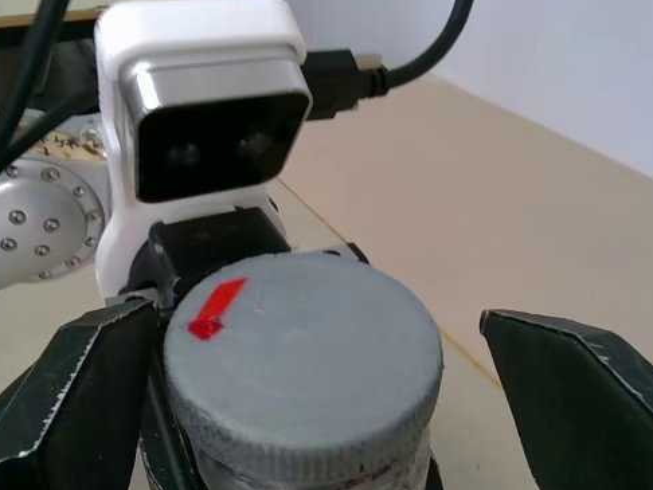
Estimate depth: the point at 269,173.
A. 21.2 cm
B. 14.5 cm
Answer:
B
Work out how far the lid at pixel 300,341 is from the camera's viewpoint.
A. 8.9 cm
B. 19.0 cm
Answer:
A
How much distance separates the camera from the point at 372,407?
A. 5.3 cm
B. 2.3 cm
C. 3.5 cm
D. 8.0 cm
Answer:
D
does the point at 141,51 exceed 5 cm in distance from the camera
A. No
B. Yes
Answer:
B
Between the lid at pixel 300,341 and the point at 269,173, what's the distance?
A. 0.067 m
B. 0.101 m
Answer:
A
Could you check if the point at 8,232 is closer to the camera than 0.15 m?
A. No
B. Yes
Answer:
A
